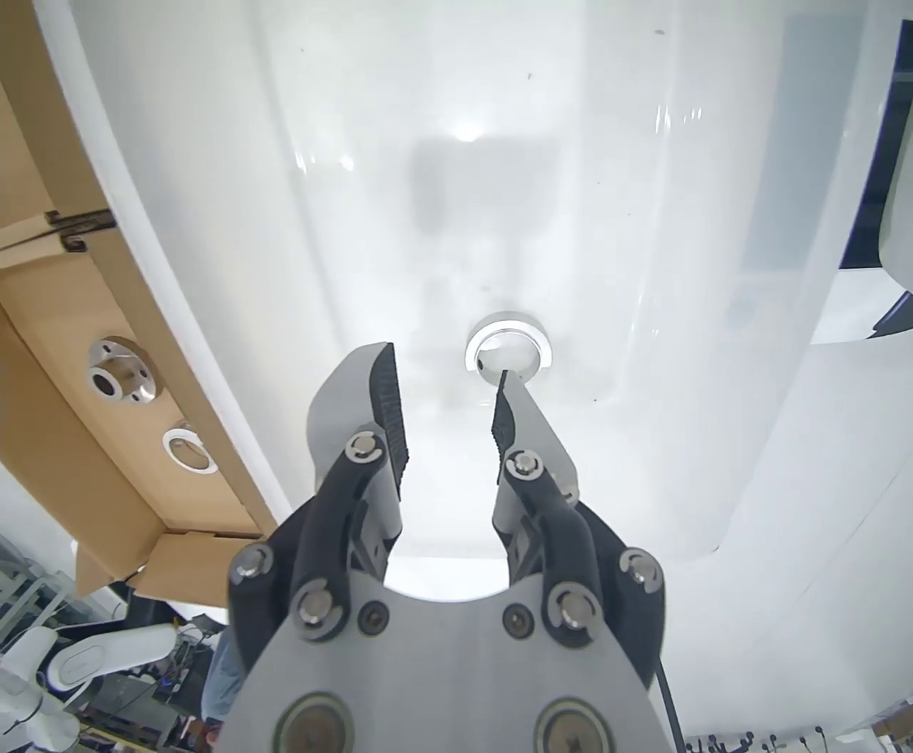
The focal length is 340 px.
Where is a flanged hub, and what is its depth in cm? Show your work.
Pixel: (122, 371)
Opposite edges: (123, 401), (128, 339)
Size in pixels = √((128 − 123)² + (401 − 339)²) = 62 px
Actual size ≈ 4.4 cm
Depth = focal length × actual size / size in pixels = 340 × 4.4 / 62 = 24.1 cm
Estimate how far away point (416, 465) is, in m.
0.266
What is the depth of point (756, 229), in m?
0.156
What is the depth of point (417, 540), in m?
0.317
